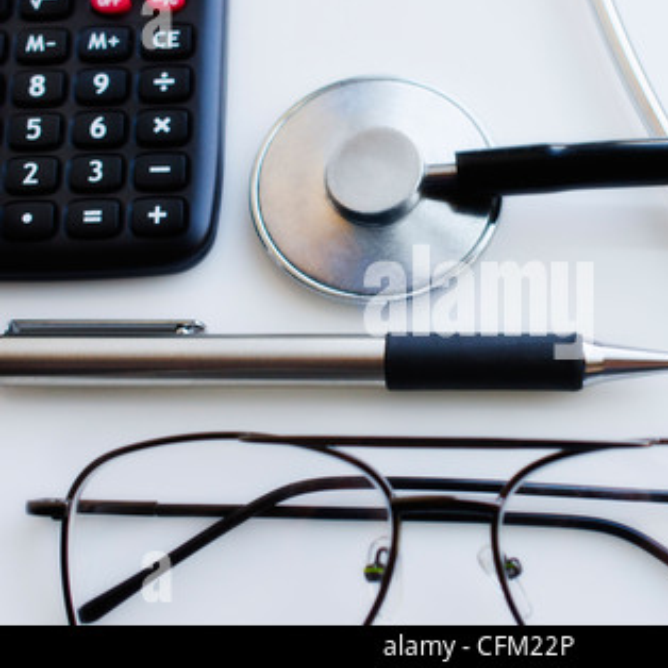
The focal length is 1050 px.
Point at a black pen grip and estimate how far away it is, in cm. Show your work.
Location: (483, 362)
Edges: (386, 362), (583, 364)
Size in the image = sqrt((583 - 386)^2 + (364 - 362)^2) = 197 px
True size: about 3.3 cm
Depth = focal length * true size / size in the image = 1050 * 3.3 / 197 = 17.6 cm
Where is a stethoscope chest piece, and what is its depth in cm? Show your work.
Location: (369, 190)
Edges: (258, 162), (494, 224)
Size in the image = sqrt((494 - 258)^2 + (224 - 162)^2) = 244 px
True size: about 4.3 cm
Depth = focal length * true size / size in the image = 1050 * 4.3 / 244 = 18.5 cm
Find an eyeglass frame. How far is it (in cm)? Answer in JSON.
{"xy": [462, 509], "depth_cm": 17.6}
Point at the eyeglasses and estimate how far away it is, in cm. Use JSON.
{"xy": [532, 518], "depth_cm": 17.7}
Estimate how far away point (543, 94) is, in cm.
20.1
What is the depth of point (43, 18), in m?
0.198
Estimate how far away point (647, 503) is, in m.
0.178
